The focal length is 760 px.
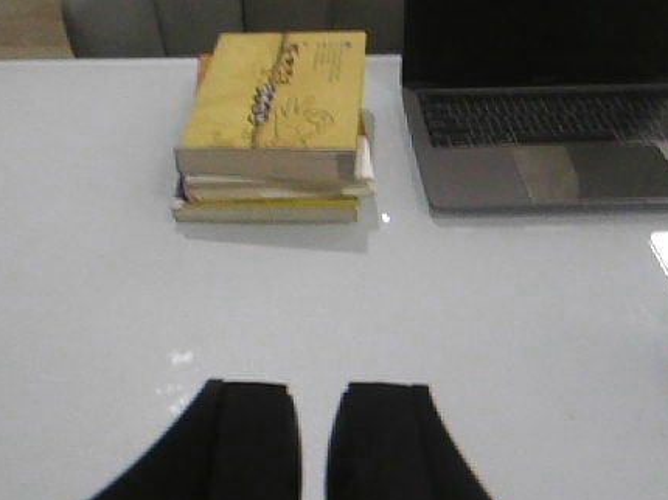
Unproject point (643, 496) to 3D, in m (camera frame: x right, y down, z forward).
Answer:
(0.176, 0.140, 0.439)

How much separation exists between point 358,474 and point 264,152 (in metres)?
0.524

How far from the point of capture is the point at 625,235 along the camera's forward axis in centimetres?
62.6

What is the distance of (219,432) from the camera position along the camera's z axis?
102mm

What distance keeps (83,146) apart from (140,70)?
0.157 m

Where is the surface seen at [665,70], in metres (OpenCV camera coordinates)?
(0.343, -0.186, 0.806)

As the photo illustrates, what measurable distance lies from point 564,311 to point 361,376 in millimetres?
162

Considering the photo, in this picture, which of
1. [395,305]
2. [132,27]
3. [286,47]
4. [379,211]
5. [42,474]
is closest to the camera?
[42,474]

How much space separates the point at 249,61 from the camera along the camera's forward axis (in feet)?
2.358

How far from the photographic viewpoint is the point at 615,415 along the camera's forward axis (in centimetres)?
48.3

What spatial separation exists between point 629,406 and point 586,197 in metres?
0.217

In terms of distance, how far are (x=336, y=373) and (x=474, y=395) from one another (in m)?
0.091

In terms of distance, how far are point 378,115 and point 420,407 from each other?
2.242 feet

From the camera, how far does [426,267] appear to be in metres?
0.591

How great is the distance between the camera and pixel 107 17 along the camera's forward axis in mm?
997

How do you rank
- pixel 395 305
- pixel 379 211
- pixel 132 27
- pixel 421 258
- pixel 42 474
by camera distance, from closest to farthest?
pixel 42 474 → pixel 395 305 → pixel 421 258 → pixel 379 211 → pixel 132 27

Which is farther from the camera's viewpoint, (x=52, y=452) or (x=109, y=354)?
(x=109, y=354)

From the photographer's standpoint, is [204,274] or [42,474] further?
[204,274]

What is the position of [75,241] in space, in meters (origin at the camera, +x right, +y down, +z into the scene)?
(-0.208, -0.007, 0.611)

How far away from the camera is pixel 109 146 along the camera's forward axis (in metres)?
0.722

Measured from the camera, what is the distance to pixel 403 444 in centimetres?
10.0

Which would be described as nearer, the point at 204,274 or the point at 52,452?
the point at 52,452

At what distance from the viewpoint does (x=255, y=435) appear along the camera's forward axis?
10.2 cm
